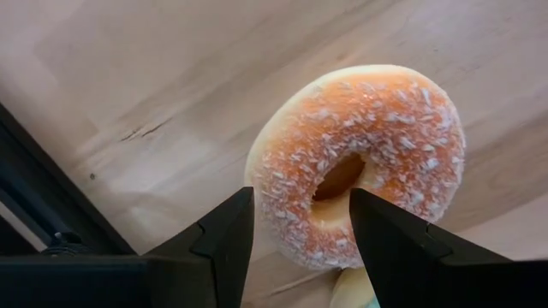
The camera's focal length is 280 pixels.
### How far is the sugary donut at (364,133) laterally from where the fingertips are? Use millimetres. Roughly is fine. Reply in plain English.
Best guess: 25 millimeters right.

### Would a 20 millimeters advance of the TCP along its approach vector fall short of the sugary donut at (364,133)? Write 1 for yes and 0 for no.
0

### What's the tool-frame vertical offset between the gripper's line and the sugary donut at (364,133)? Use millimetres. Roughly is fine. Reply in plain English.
Target offset 27 millimeters up.

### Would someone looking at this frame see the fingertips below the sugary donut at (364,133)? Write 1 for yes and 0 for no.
1.

